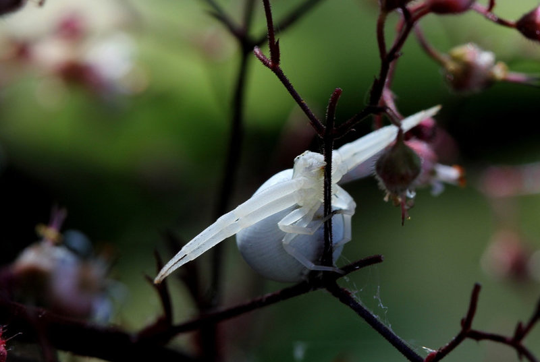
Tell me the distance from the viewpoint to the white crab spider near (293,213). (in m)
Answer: About 0.055 m from the camera.
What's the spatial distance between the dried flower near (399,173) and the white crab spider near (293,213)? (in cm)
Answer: That's roughly 0.6 cm.
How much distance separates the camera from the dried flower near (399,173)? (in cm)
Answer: It's about 5.4 cm away.
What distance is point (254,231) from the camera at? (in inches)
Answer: 2.2 in from the camera.
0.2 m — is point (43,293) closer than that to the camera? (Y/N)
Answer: Y
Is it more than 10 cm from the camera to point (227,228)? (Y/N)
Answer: N
